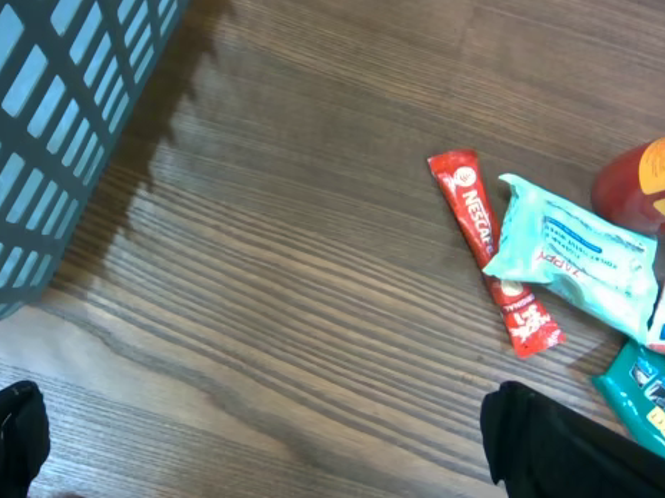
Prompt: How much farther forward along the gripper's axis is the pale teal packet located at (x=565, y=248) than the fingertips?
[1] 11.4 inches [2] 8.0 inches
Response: [2]

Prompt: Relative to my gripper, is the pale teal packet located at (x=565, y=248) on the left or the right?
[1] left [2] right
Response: [2]

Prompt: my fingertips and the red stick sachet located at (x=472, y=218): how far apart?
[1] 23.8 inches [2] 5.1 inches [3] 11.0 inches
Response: [3]

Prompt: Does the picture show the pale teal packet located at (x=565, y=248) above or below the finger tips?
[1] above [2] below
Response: [1]

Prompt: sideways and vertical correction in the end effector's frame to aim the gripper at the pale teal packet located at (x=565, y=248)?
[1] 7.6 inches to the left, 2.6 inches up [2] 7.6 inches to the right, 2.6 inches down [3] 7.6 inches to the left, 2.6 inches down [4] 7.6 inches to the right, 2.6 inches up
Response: [2]

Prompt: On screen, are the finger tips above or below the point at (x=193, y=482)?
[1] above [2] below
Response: [1]

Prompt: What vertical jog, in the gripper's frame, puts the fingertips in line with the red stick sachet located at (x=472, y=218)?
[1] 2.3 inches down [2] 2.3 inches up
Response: [1]

